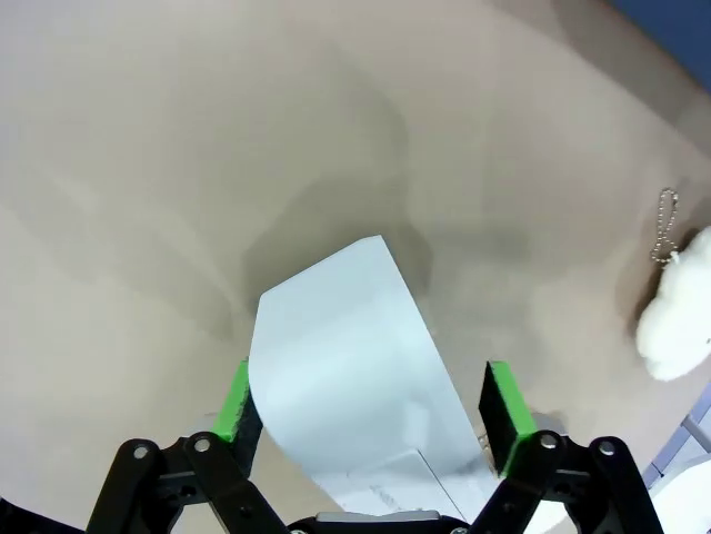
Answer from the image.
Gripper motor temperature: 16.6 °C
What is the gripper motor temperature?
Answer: The gripper motor temperature is 16.6 °C.
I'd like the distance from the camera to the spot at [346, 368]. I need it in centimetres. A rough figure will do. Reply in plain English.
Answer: Maybe 10 cm.
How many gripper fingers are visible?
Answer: There are two gripper fingers.
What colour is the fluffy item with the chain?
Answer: White
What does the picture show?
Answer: A black and green gripper is around a white, paper-like object above a beige surface, with a fluffy white item on a bead chain at the right.
